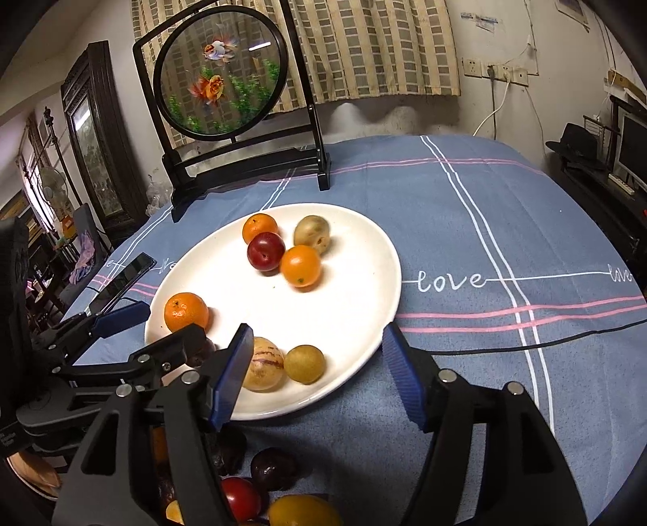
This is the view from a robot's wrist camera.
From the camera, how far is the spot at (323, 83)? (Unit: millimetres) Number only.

809

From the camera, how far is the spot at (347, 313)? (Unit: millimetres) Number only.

202

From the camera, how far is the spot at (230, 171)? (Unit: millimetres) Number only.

482

